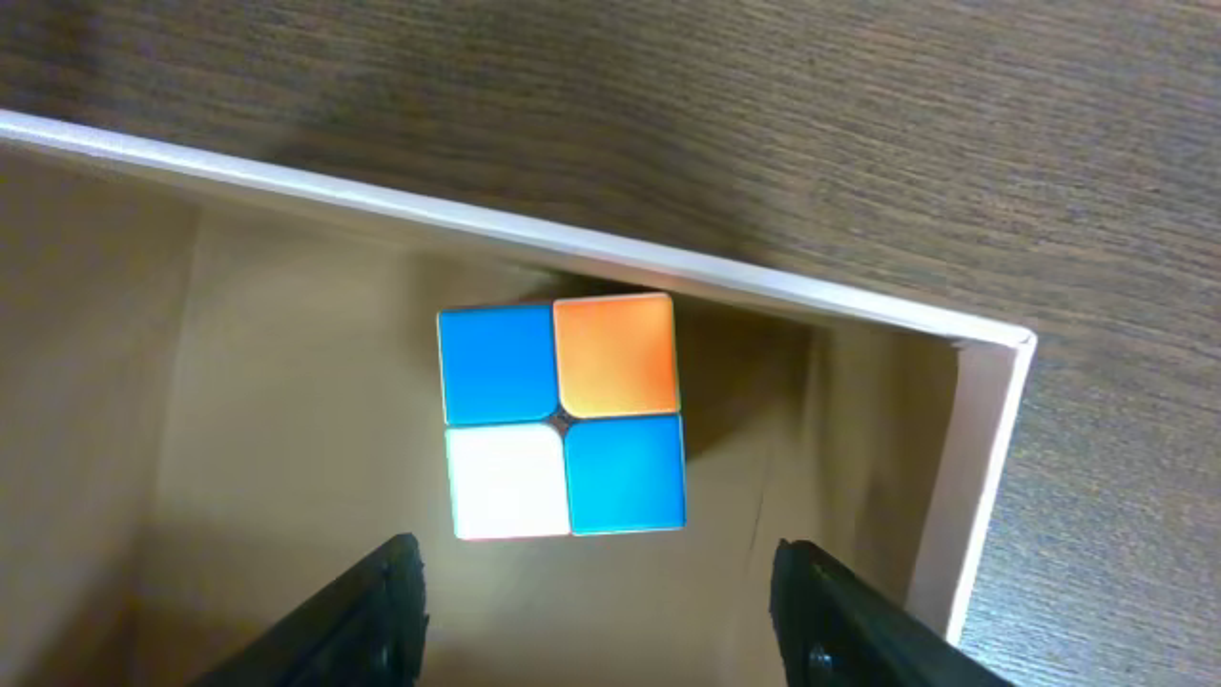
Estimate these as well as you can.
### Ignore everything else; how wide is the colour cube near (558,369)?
Around 4.9 cm

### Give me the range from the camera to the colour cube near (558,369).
Around 12.8 cm

